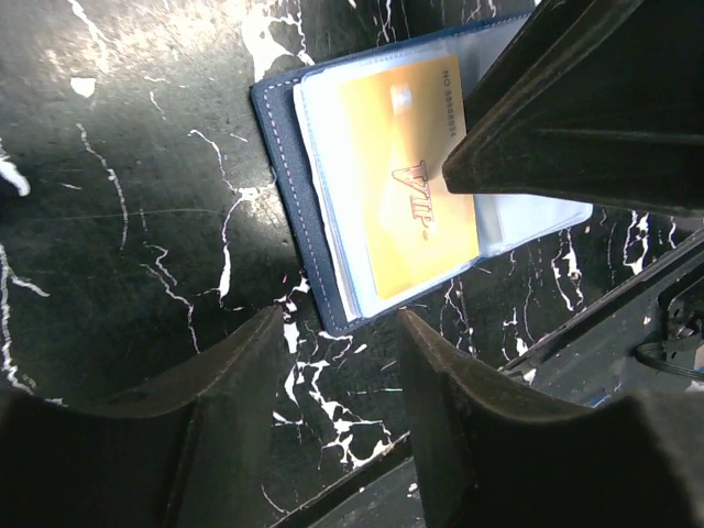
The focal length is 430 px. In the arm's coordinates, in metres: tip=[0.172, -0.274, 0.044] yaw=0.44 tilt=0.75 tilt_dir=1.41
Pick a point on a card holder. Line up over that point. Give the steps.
Card holder: at (272, 94)
Spot straight below the gripper: (305, 294)
Error right in the picture ≈ -0.013 m
Error up in the picture ≈ 0.075 m
Picture right, in the arm's axes = (cos(yaw), sin(yaw)) = (cos(0.44), sin(0.44)) = (0.905, 0.426)
Picture up, in the arm's axes = (-sin(yaw), cos(yaw)) = (-0.426, 0.905)
Move = error right × picture right + error up × picture up = -0.013 × (0.905, 0.426) + 0.075 × (-0.426, 0.905) = (-0.044, 0.062) m
New position = tip + move = (0.172, -0.274) + (-0.044, 0.062) = (0.128, -0.212) m
Distance to move = √((-0.044)² + 0.062²) = 0.076 m
Already lined up (within 0.02 m)? 0.076 ≥ 0.02, so no
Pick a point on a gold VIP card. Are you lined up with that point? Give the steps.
Gold VIP card: at (404, 112)
Spot straight below the gripper: (305, 294)
Error right in the picture ≈ 0.035 m
Error up in the picture ≈ 0.070 m
Picture right, in the arm's axes = (cos(yaw), sin(yaw)) = (cos(0.44), sin(0.44)) = (0.905, 0.426)
Picture up, in the arm's axes = (-sin(yaw), cos(yaw)) = (-0.426, 0.905)
Move = error right × picture right + error up × picture up = 0.035 × (0.905, 0.426) + 0.070 × (-0.426, 0.905) = (0.002, 0.078) m
New position = tip + move = (0.172, -0.274) + (0.002, 0.078) = (0.174, -0.196) m
Distance to move = √(0.002² + 0.078²) = 0.078 m
Lined up (within 0.02 m)? 0.078 ≥ 0.02, so no
